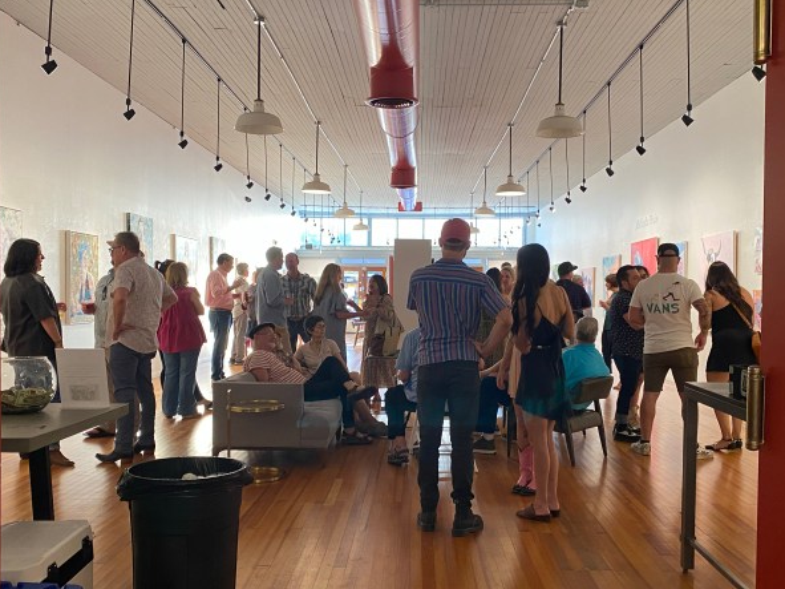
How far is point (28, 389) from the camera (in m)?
2.86
